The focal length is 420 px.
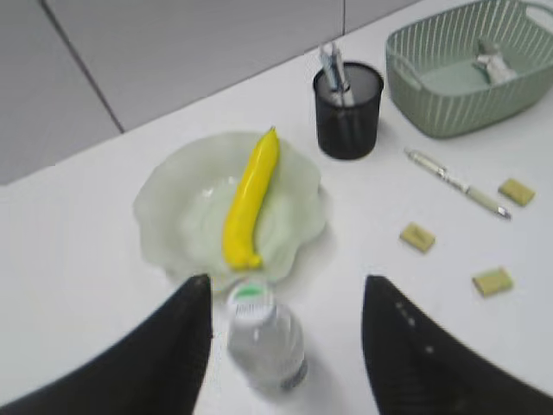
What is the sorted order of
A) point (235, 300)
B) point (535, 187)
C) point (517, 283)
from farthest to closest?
point (535, 187) > point (517, 283) > point (235, 300)

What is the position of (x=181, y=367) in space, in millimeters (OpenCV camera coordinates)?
(-20, 38, 92)

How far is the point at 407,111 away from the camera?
556 mm

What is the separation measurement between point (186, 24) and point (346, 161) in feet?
0.89

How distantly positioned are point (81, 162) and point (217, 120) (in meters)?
0.20

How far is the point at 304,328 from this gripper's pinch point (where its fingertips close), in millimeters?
324

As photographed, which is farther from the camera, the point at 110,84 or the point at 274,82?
the point at 274,82

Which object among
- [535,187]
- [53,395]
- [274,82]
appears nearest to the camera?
[53,395]

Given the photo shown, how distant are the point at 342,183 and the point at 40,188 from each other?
0.40 metres

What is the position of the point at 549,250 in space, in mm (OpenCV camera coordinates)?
(283, 60, 445)

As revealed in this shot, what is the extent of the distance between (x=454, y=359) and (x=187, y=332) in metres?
0.06

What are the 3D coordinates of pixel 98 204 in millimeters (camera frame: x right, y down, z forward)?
(-230, 16, 549)

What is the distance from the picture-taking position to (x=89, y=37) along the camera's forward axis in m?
0.50

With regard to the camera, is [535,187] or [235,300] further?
[535,187]

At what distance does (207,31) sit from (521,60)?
1.399 feet

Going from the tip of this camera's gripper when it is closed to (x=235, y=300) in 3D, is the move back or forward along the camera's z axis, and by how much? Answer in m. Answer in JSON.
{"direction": "forward", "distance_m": 0.157}

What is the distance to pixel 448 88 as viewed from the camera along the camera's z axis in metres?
0.60

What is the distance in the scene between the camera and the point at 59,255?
511 millimetres

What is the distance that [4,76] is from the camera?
487 millimetres

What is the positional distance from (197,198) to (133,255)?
0.10m

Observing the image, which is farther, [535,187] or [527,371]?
[535,187]

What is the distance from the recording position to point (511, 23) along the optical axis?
580mm

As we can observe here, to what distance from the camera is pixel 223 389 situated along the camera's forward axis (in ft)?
1.32

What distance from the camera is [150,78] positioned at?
22.91 inches

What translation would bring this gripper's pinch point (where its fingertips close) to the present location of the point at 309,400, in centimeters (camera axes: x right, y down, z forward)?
(2.7, 15.4, 26.9)

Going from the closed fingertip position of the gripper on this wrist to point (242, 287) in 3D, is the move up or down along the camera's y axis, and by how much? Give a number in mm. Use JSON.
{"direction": "down", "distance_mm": 29}

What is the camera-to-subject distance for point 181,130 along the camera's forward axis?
610 mm
